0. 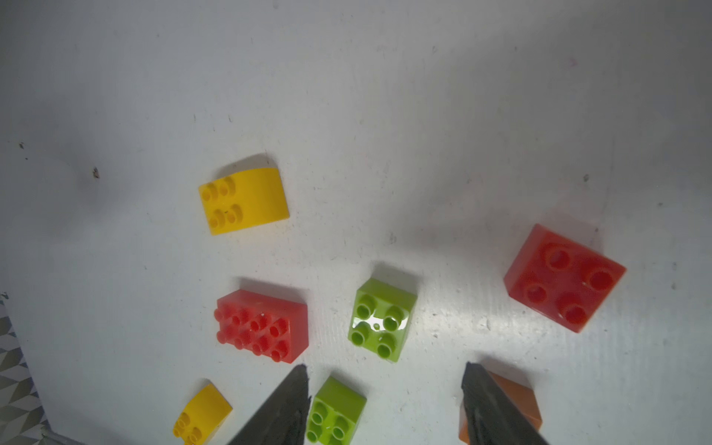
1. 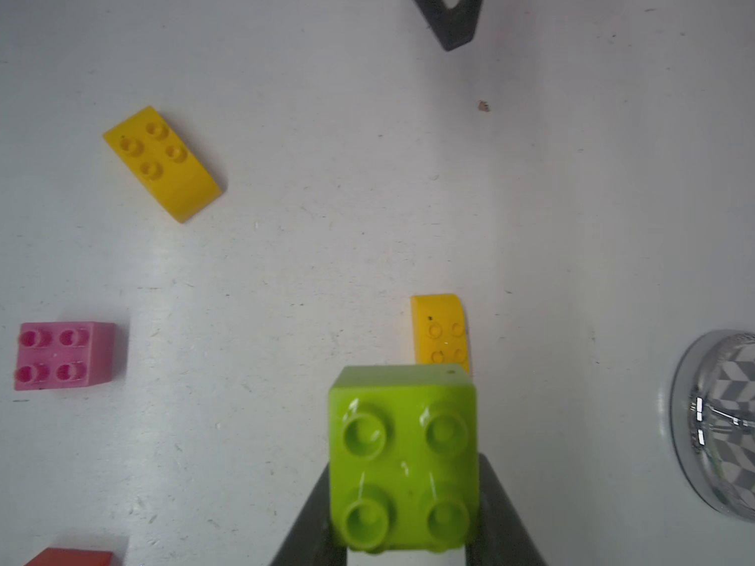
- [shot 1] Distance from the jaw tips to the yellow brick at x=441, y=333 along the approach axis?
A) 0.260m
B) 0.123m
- B) 0.123m
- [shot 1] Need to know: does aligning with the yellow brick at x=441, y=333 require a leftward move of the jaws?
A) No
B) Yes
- A) No
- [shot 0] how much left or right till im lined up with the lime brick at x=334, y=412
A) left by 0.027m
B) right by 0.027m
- A) left by 0.027m
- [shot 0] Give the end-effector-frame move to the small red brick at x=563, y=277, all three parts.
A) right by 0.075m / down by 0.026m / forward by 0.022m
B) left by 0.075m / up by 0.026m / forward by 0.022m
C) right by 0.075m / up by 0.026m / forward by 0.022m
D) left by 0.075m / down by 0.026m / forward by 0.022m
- C) right by 0.075m / up by 0.026m / forward by 0.022m
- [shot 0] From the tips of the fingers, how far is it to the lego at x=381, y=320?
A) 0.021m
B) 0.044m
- B) 0.044m
